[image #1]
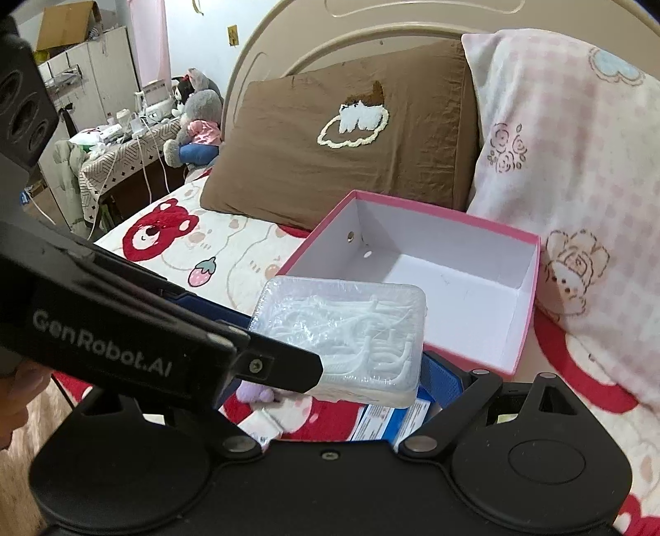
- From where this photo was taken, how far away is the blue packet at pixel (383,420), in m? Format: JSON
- {"value_m": 0.313}
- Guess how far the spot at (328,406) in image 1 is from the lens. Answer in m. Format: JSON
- {"value_m": 0.350}
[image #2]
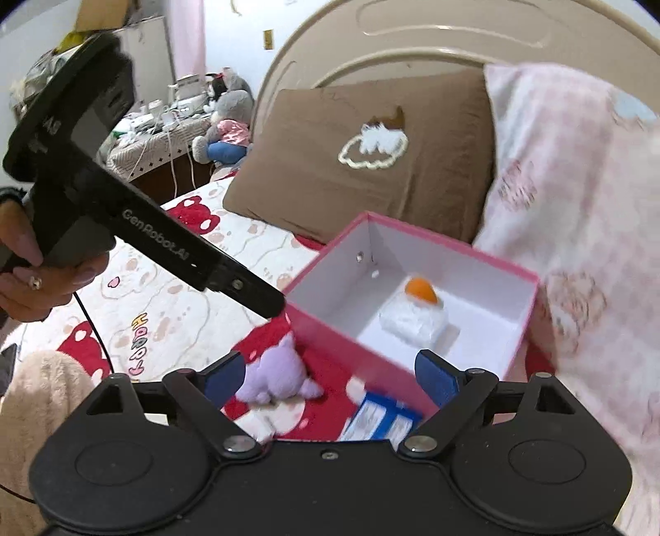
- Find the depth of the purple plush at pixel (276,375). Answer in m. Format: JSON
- {"value_m": 0.385}
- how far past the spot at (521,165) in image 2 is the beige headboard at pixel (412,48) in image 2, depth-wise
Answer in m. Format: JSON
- {"value_m": 0.107}
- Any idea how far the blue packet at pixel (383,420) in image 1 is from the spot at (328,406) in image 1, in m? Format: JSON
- {"value_m": 0.071}
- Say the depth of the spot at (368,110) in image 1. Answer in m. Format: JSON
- {"value_m": 0.432}
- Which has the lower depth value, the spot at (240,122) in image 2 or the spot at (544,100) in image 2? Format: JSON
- {"value": "spot at (544,100) in image 2"}
